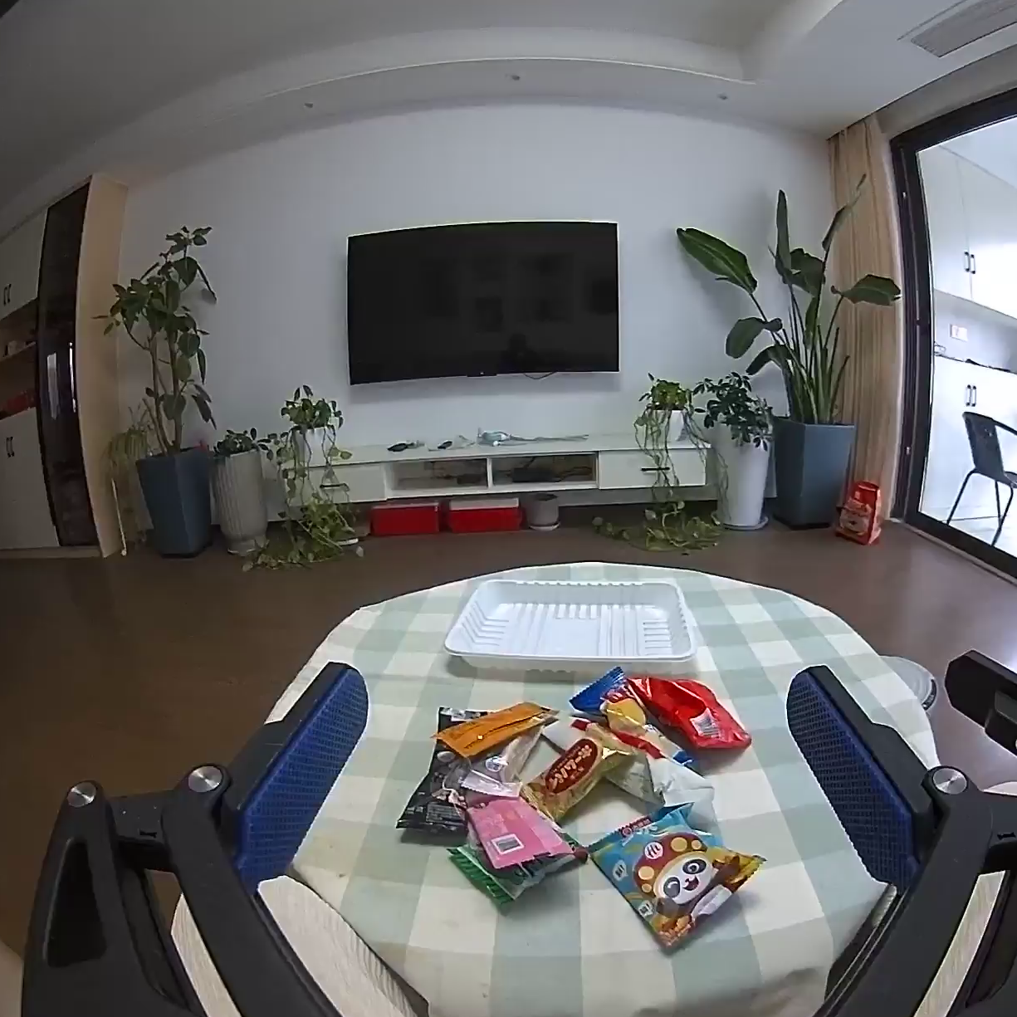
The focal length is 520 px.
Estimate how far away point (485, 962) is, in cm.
23.8
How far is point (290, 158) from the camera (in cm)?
200.7
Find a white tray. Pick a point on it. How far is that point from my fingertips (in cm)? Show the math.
Where the fingertips would meet: at (575, 659), depth ≈ 13.1 cm
White tray: at (575, 627), depth ≈ 65.9 cm
Ahead = object depth - fingertip depth = 65.9 - 13.1 = 52.8 cm
Right of the fingertips ≈ -0.1 cm
Down from the fingertips ≈ 9.7 cm
Distance = sqrt(ahead^2 + right^2 + down^2) = sqrt(52.8^2 + (-0.1)^2 + 9.7^2) = 53.7 cm
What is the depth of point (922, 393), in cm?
239.1
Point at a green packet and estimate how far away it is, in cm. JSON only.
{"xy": [506, 885], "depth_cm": 29.3}
